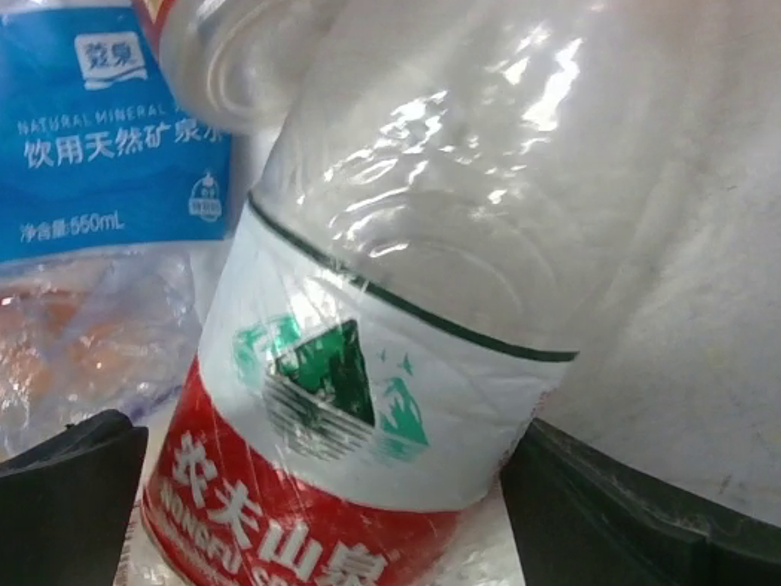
What's the distance between the gripper's fingertips and the bottle @ column 369, row 429? Tell me briefly. -> About 1.8 inches from the bottle @ column 369, row 429.
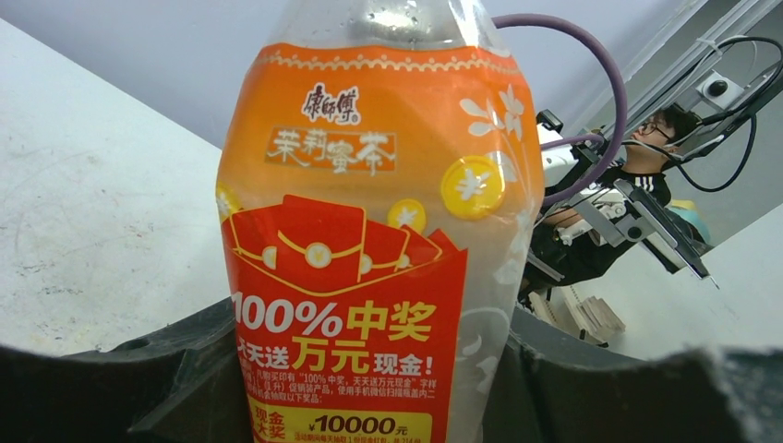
What's the distance between the gripper's fingertips and the bottle @ column 381, row 171? Tell me briefly. -> About 3.4 inches from the bottle @ column 381, row 171.
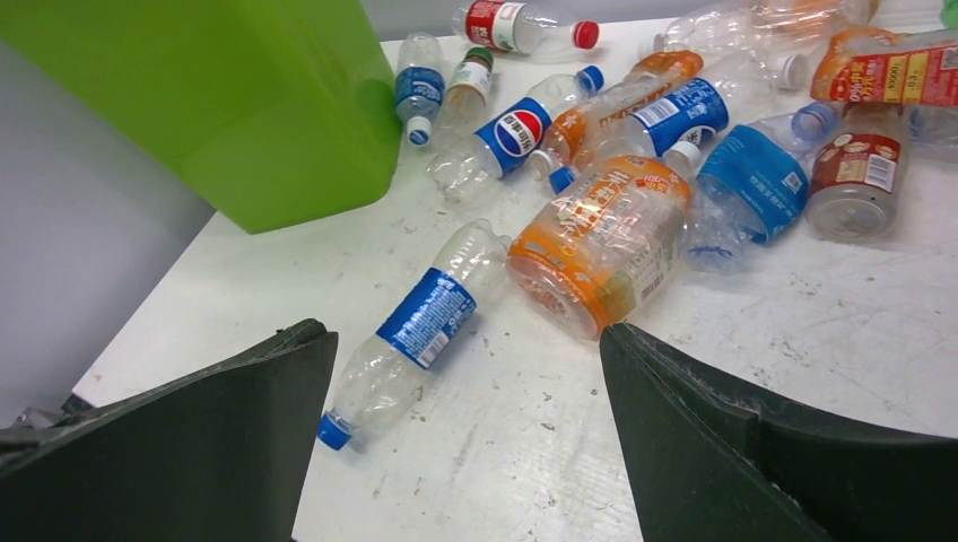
What's the distance between the gripper's fingertips and the cap @ column 330, row 434? Tell me briefly. -> About 11.7 inches from the cap @ column 330, row 434.
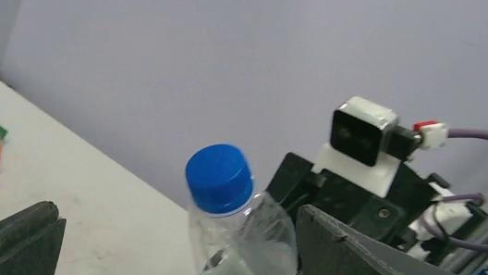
What's the distance between the gripper's fingertips and the bottle @ column 242, row 234? Tell me briefly. -> About 2.7 inches from the bottle @ column 242, row 234.
